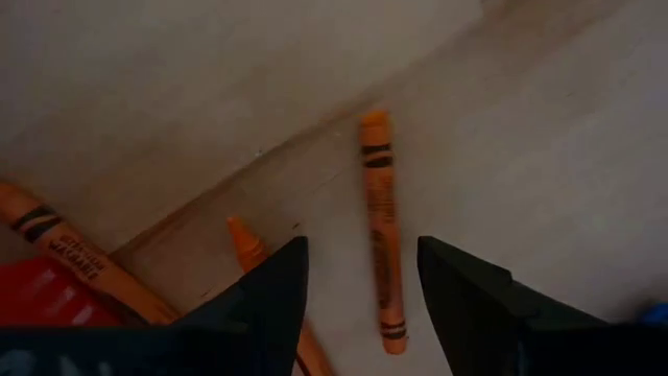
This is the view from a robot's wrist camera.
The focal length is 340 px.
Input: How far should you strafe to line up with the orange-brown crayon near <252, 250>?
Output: Best guess: 34 mm to the left.
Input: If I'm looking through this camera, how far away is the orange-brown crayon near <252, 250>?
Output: Approximately 97 mm.
